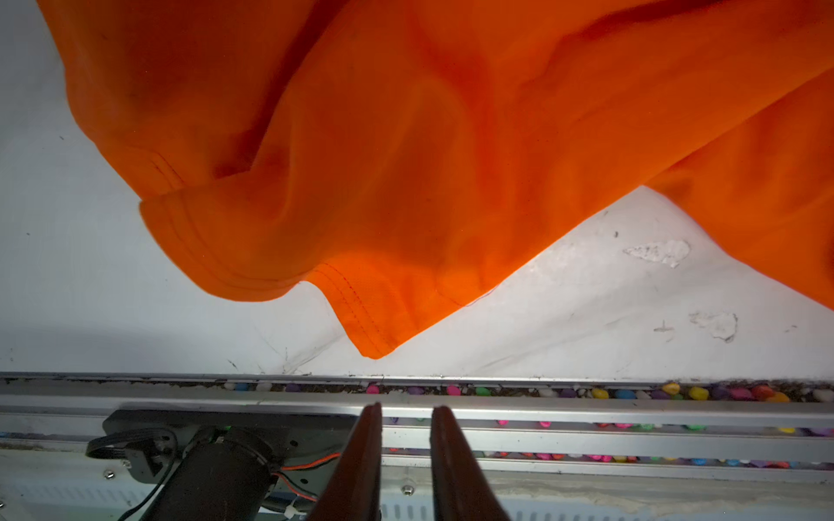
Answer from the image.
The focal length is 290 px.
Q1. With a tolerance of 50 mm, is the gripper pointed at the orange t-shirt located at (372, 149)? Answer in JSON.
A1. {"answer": false}

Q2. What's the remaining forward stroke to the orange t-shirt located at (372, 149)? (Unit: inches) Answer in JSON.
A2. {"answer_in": 1.9}

